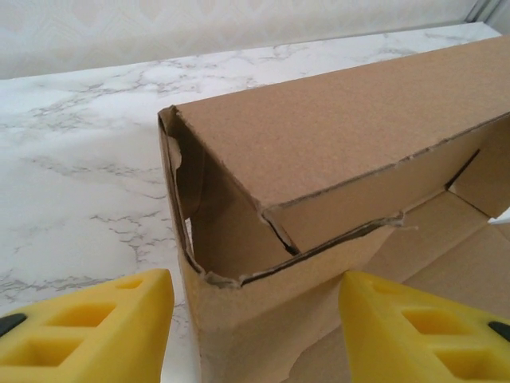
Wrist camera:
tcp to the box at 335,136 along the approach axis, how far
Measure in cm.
roughly 1.9 centimetres
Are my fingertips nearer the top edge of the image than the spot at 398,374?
yes
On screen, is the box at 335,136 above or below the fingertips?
above
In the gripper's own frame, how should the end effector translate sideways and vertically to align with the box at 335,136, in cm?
2.2 centimetres to the right and 4.2 centimetres up
